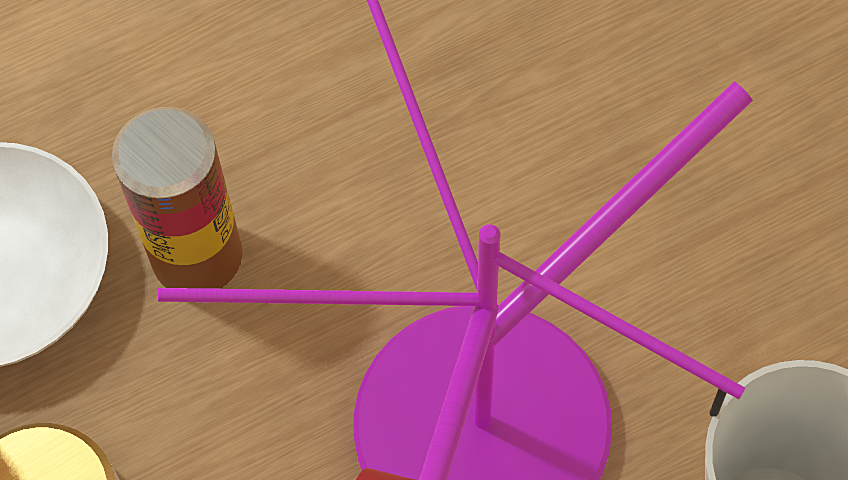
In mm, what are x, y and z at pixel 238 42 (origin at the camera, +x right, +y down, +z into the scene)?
(-115, -122, 1069)

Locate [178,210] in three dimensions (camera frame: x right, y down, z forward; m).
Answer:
(-0.127, -0.015, 0.893)

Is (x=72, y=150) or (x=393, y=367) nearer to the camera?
(x=393, y=367)

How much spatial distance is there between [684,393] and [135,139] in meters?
0.333

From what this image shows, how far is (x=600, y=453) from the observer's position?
937 mm

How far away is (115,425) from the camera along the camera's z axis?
3.160 feet

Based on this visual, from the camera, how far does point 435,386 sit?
0.955m

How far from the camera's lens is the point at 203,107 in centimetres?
105.0

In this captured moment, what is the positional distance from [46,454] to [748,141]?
44.5cm

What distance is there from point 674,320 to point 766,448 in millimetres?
166

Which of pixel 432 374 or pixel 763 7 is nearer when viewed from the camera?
pixel 432 374

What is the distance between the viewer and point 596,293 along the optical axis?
3.256 ft

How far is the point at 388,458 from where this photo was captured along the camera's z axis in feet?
3.076

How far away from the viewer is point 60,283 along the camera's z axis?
3.270 feet

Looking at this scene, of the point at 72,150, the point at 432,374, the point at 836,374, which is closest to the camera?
the point at 836,374

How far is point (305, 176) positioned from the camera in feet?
3.374

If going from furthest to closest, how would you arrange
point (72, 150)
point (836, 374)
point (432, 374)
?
point (72, 150) → point (432, 374) → point (836, 374)

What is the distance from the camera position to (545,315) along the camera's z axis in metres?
0.987

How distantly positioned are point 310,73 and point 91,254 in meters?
0.178

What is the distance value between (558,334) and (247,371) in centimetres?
17.6

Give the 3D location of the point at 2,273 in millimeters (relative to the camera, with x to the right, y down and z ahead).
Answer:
(-243, 19, 1000)

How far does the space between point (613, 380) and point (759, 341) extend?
0.284ft
